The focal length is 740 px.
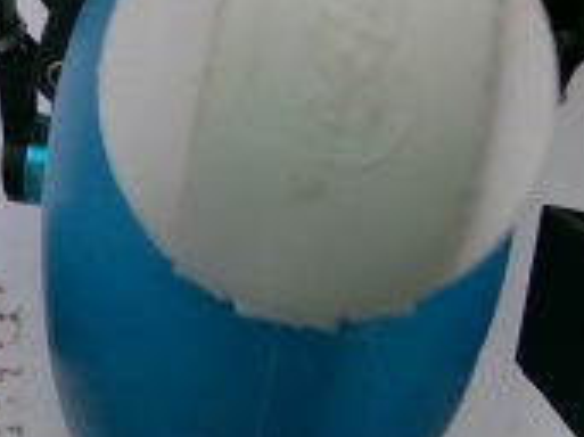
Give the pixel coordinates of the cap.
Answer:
(350, 66)

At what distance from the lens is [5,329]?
0.271m

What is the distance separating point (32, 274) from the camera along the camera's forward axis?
273 mm

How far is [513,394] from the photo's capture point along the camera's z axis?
28.6cm

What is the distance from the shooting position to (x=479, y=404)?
0.285 meters

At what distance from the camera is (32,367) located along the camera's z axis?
0.886 ft

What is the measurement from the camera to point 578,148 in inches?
11.66

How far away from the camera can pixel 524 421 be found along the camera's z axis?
28.6 centimetres
